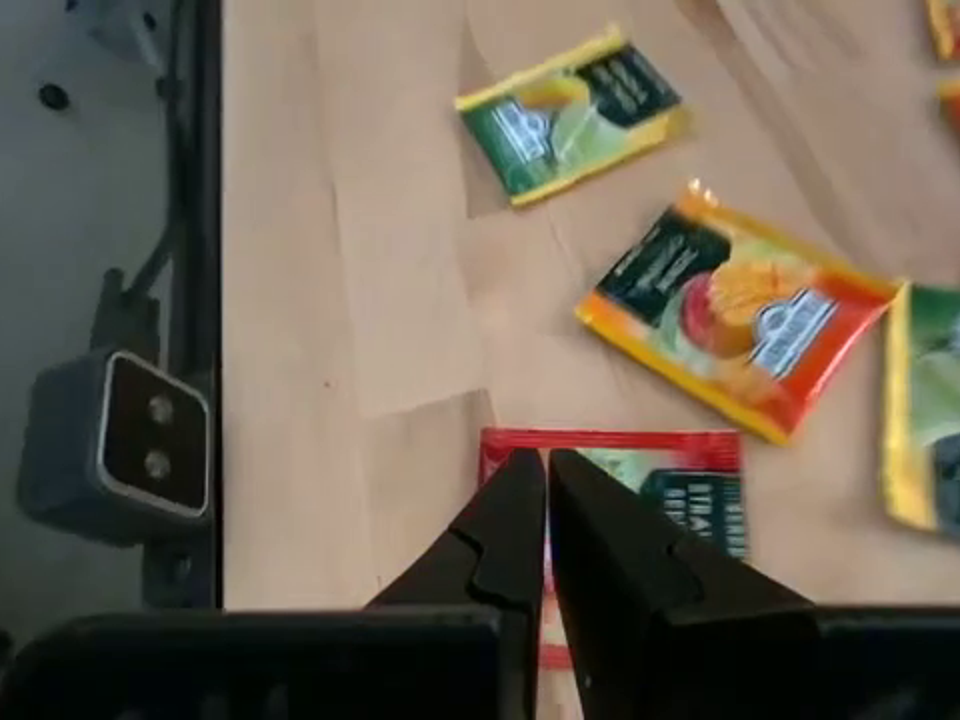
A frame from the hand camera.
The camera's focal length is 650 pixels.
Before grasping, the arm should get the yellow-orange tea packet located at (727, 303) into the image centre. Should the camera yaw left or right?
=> Right.
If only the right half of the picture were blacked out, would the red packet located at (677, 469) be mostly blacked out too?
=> Yes.
